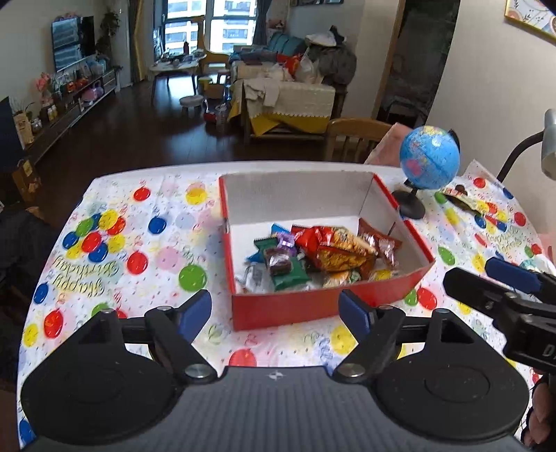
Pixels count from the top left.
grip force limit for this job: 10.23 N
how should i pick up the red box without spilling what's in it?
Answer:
grip it firmly by its sides and keep it level as you lift.
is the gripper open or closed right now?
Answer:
the gripper looks open, with its two black jaws spread apart.
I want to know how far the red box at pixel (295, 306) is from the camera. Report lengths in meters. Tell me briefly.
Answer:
The depth is 0.30 m.
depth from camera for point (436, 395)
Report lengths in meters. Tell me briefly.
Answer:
Approximately 0.04 m.
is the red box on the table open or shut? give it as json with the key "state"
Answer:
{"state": "open"}
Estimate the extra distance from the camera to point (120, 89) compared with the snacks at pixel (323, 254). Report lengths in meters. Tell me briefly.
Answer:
Roughly 3.05 m farther from the camera.
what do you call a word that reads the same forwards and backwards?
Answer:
it's called a palindrome.
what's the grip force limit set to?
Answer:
the grip force limit is 10.23 N.
